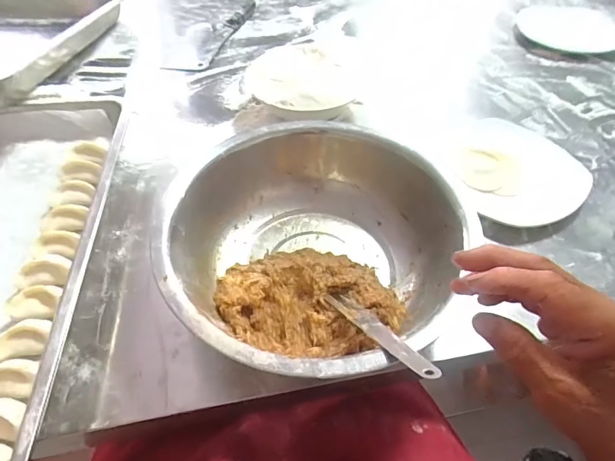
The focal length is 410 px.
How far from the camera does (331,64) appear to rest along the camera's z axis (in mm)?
586

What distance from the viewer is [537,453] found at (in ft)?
0.97

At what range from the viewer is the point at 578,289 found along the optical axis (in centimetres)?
22.0

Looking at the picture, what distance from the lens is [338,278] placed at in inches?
15.31

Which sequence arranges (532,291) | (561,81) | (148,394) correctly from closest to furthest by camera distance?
1. (532,291)
2. (148,394)
3. (561,81)

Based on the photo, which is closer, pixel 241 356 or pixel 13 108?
pixel 241 356

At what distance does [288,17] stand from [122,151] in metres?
0.44

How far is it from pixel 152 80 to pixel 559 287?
2.151 ft

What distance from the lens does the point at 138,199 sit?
503 mm

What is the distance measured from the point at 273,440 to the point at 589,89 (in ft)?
2.25

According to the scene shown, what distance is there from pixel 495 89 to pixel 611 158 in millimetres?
197

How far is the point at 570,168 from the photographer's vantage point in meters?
0.53

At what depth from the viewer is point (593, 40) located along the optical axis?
73.0cm

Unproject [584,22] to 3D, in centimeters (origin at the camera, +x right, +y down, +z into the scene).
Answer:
(52.7, -39.5, 78.6)

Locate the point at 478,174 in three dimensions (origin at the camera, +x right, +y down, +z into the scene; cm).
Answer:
(21.8, -7.2, 52.9)

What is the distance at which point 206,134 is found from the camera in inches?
23.08

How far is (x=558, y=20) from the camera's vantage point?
2.591 feet

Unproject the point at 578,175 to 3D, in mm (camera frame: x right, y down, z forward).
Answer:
(336, -67, 511)

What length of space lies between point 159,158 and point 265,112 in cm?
16.7

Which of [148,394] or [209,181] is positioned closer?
[148,394]

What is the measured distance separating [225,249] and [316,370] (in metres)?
0.20

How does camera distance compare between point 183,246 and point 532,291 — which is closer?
point 532,291

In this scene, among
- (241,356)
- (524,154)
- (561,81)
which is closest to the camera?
(241,356)
